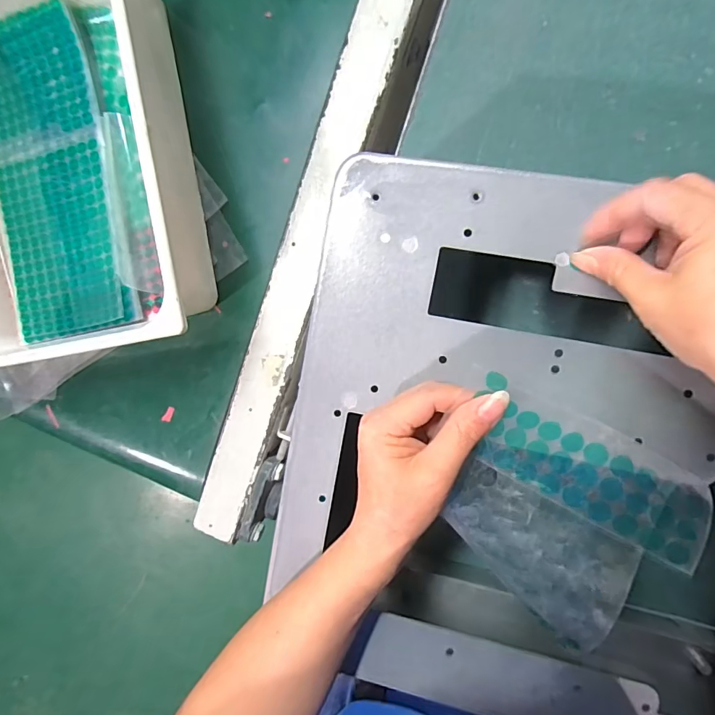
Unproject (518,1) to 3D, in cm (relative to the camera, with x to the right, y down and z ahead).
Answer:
(13.6, -30.2, 37.3)

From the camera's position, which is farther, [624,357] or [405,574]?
[405,574]

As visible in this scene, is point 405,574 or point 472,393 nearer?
point 472,393

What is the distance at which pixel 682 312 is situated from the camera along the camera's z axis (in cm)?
21.1

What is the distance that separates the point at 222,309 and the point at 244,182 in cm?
12.4

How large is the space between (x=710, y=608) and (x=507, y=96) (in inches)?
18.67

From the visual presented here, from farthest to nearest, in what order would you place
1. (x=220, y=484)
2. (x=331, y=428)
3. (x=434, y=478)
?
(x=220, y=484), (x=331, y=428), (x=434, y=478)

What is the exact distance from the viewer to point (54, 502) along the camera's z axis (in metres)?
1.392

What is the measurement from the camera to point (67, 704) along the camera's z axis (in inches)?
57.43

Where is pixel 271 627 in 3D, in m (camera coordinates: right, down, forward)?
(-0.051, 0.157, 0.263)

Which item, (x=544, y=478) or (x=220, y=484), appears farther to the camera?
(x=220, y=484)

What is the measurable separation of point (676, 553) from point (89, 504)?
1546 millimetres

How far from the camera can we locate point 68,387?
457mm

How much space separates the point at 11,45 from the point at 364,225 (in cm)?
42.5

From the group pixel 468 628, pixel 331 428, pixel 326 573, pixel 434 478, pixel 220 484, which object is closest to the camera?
pixel 434 478

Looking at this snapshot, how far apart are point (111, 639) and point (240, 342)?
4.830 feet

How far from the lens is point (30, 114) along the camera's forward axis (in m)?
0.415

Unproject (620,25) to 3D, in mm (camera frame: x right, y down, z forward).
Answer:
(218, -277, 372)

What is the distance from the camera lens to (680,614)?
416 millimetres

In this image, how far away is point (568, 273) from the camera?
271 millimetres

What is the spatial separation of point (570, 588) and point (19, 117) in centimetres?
61.1

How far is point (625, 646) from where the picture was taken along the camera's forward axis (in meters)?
0.413

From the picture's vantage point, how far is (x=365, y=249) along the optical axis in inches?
11.06
